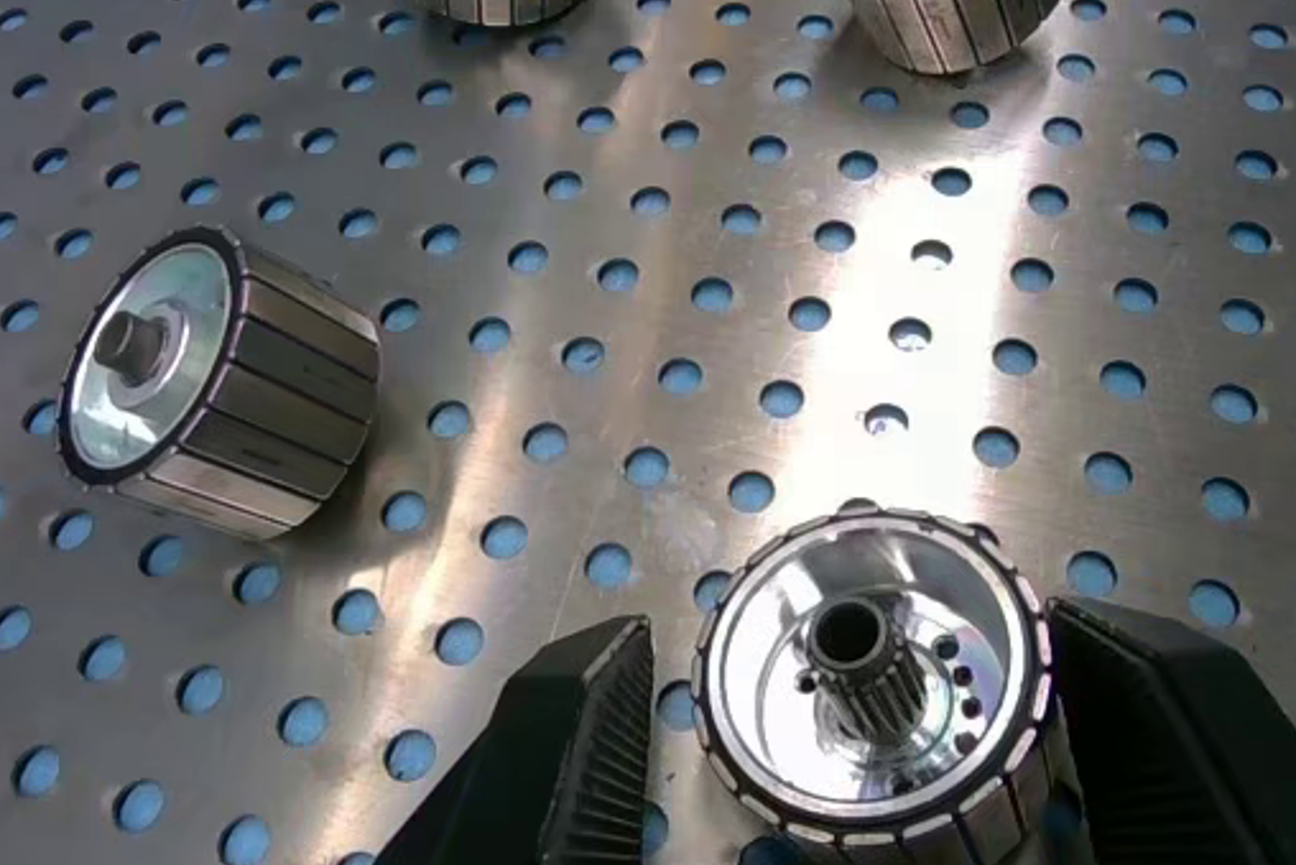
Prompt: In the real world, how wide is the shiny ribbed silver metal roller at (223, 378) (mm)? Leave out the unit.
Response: 36

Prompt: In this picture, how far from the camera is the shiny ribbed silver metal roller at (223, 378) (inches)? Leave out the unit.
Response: 4.6

